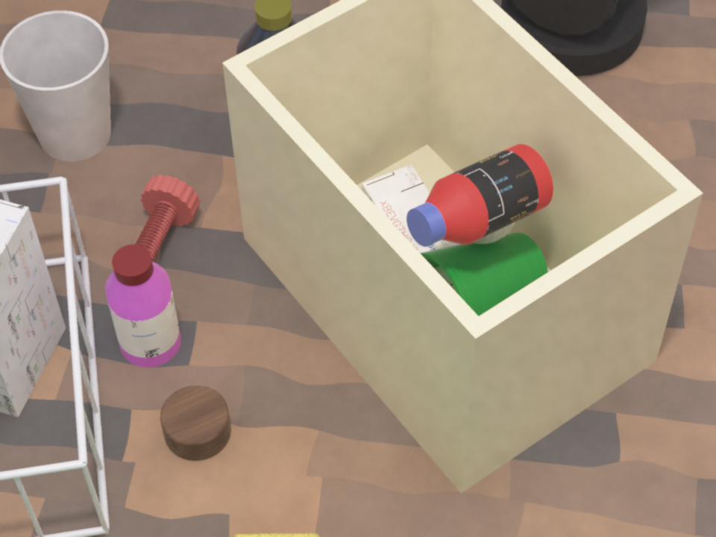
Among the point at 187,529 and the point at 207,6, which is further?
the point at 207,6

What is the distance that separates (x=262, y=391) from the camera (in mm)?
1226

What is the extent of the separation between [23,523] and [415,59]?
1.588 ft

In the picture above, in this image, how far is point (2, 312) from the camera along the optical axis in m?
1.13

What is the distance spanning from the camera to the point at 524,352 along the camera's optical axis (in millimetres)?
1058

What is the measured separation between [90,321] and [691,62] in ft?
1.98

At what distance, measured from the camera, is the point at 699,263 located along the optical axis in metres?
1.29

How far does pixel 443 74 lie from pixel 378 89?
0.06m

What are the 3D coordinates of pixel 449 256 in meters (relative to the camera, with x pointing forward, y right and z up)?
(1.194, 0.071, 0.009)

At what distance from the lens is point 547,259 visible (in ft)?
4.21

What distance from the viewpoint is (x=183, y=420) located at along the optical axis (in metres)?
1.18

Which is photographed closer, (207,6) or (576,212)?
(576,212)

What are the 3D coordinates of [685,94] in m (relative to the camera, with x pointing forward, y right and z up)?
(1.402, 0.299, 0.159)

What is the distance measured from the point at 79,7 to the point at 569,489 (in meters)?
0.67

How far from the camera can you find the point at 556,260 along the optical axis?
1.27 m

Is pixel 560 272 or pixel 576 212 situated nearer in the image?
pixel 560 272

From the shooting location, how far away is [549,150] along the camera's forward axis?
1.19 metres
